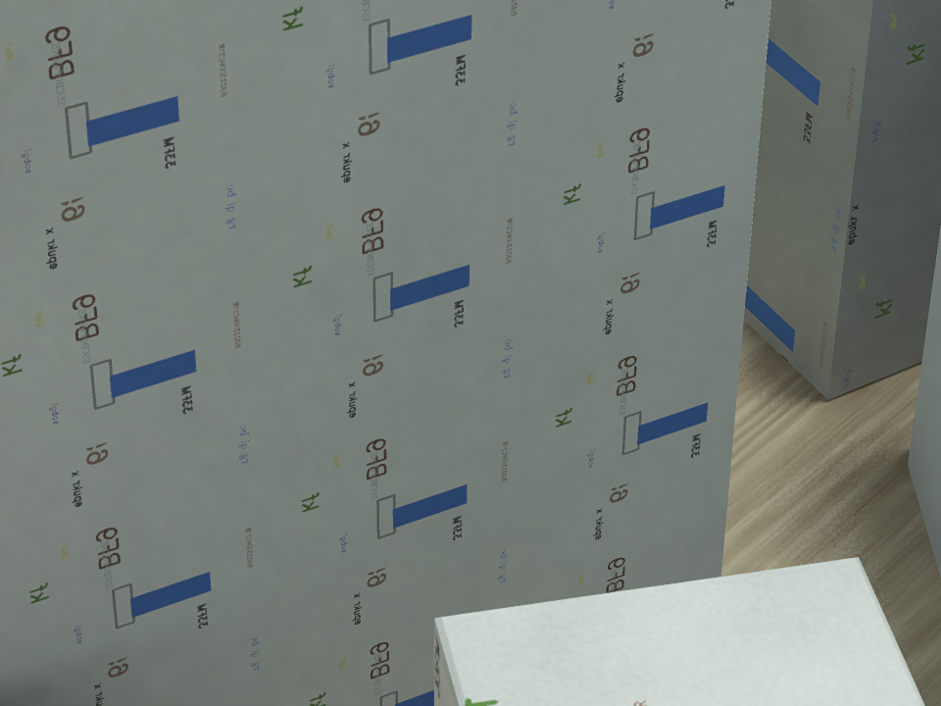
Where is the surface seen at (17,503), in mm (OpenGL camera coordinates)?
(-75, -25, -490)

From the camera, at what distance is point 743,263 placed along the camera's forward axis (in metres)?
0.539

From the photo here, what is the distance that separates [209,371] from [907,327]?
284mm

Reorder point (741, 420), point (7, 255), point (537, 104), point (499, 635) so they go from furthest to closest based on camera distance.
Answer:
1. point (741, 420)
2. point (537, 104)
3. point (7, 255)
4. point (499, 635)

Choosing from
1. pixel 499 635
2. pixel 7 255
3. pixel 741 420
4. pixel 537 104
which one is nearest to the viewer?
pixel 499 635

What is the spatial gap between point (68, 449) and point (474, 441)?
0.266 feet

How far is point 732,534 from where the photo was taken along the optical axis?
696 millimetres

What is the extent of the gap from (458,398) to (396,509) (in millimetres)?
25

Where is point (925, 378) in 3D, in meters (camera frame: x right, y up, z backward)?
(0.106, -0.006, -0.691)

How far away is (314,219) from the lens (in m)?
0.484

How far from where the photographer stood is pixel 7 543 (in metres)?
0.494

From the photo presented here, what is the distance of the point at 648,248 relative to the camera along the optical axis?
1.722ft

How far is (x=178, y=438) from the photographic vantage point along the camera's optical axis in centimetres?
49.9

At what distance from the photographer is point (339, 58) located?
466 mm

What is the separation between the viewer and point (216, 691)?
540 millimetres

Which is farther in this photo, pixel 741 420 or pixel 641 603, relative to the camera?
pixel 741 420

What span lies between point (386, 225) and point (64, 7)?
7.8 centimetres

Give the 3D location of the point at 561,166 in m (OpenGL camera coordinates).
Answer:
(0.015, 0.032, -0.503)

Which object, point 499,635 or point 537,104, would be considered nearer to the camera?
point 499,635

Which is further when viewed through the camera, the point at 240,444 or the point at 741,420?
the point at 741,420

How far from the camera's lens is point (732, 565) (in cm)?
68.8

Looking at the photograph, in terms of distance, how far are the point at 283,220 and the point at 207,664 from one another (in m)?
0.096

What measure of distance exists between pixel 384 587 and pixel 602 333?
0.205ft
